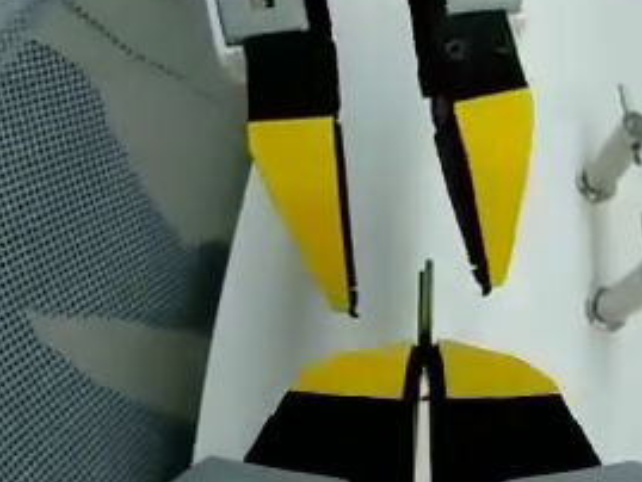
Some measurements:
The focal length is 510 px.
Please determine how far apart the surface at (466, 323) and the surface at (225, 32) are. I need it in centimetres. -> 19.1
Determine the distance from the surface at (335, 392) to the surface at (368, 168). I need it in centimetres. -> 21.3
What's the camera depth reading for the surface at (335, 392) (centimetres)? -> 9.3
Along the viewing direction, how far away is the surface at (411, 289) (centimetres)? -> 26.3
distance camera the surface at (368, 168)
I need it in centimetres. -> 29.2
